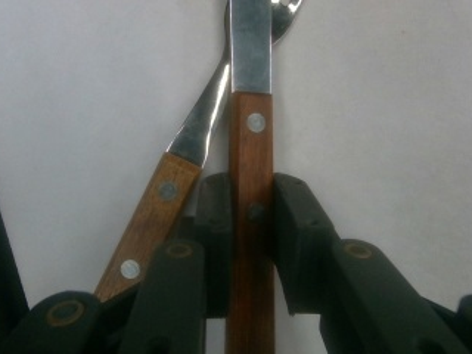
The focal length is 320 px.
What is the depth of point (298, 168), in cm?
11.3
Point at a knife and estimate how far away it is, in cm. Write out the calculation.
Pixel: (251, 306)
Opposite edges: (230, 177), (272, 177)
Apparent size = 272 − 230 = 42 px
True size ≈ 1.1 cm
Depth = focal length × true size / apparent size = 320 × 1.1 / 42 = 8.4 cm
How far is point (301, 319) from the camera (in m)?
0.109
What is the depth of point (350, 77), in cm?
11.4
